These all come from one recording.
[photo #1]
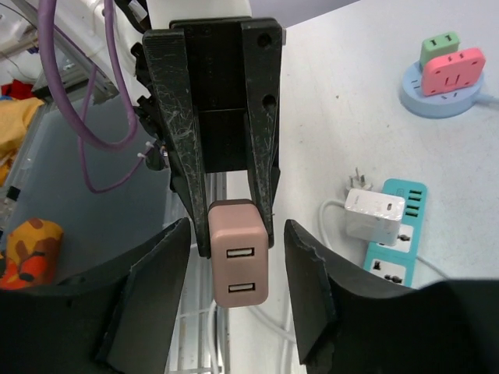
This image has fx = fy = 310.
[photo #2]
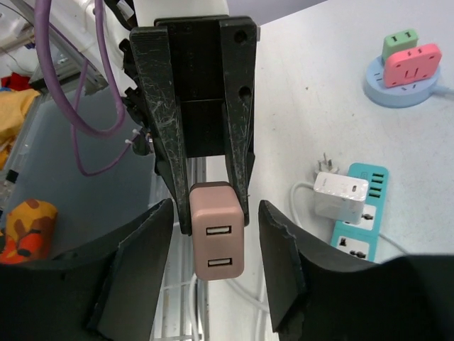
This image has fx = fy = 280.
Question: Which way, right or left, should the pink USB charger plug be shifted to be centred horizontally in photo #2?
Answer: Left.

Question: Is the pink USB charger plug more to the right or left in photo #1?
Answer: Right.

